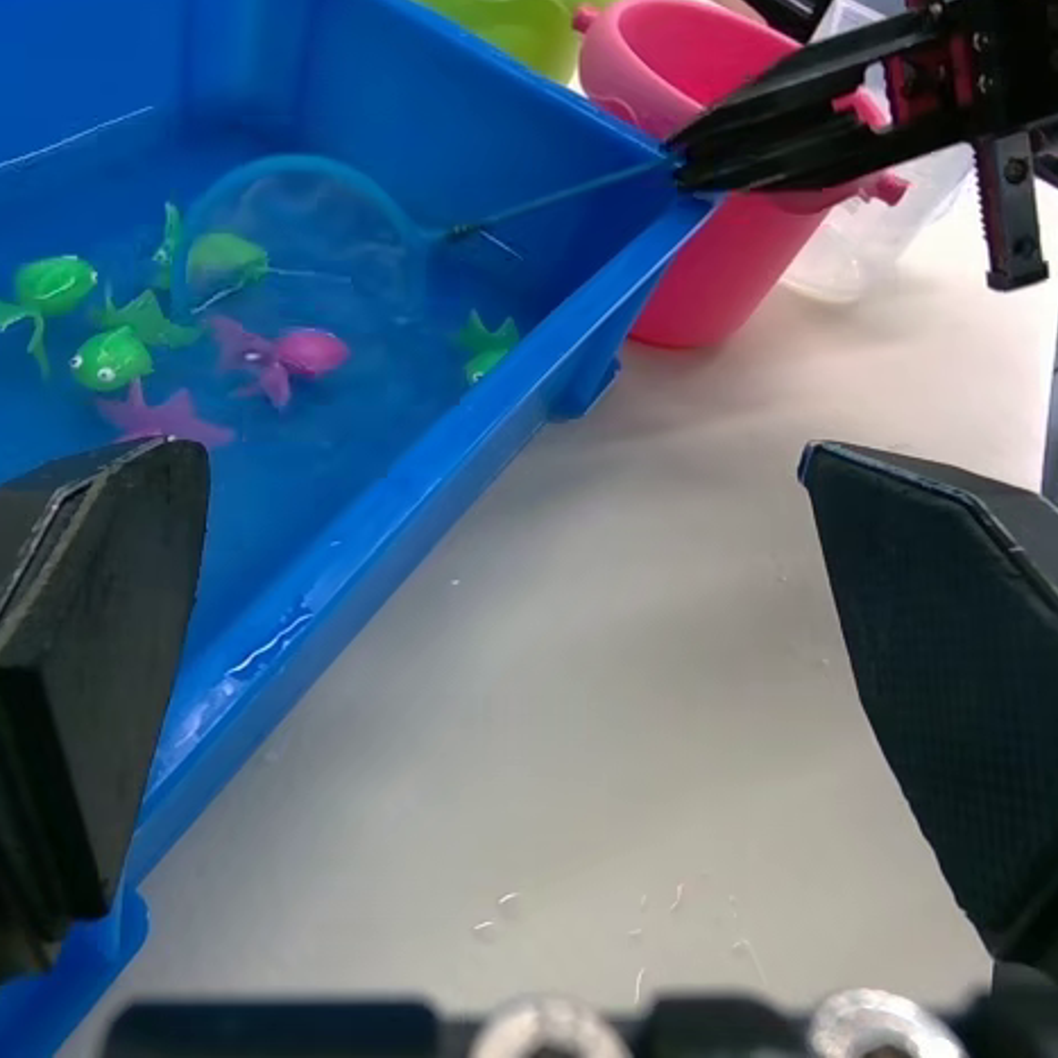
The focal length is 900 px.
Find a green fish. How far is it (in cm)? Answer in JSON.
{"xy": [109, 356], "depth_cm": 22.3}
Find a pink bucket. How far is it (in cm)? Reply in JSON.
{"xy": [633, 71], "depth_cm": 26.8}
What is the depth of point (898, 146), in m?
0.227
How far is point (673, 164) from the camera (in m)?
0.252
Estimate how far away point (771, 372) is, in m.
0.351
